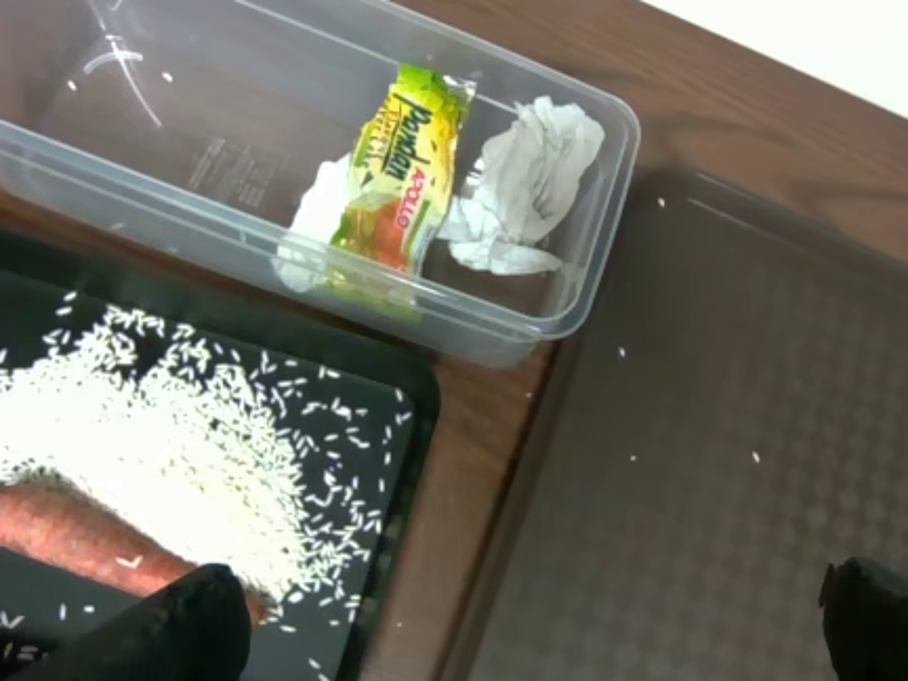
Input: How far apart sideways are the gripper tips and the dark brown serving tray at (780, 431), and in what direction?
1) left 14.9 centimetres
2) right 14.9 centimetres
Output: 2) right 14.9 centimetres
Input: How much farther forward along the gripper's axis is the dark brown serving tray at (780, 431) than the fingertips?
1) 27.5 centimetres
2) 52.1 centimetres
Output: 1) 27.5 centimetres
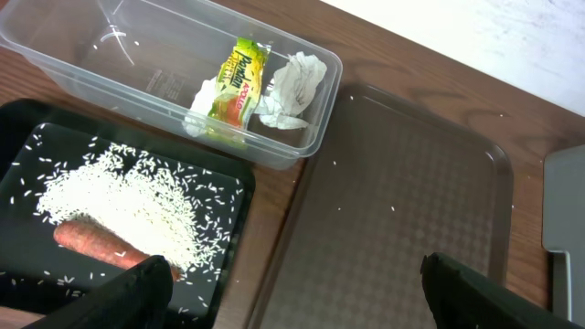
Input: How far apart sideways are the gripper tips and the dark brown serving tray at (405, 193), and in what direction?
1) right 15.3 centimetres
2) left 15.3 centimetres
Output: 1) right 15.3 centimetres
Input: How much farther forward along the gripper's axis is the black tray at (68, 129) than the fingertips?
1) 61.5 centimetres
2) 25.6 centimetres
3) 39.7 centimetres
4) 16.5 centimetres
Output: 2) 25.6 centimetres
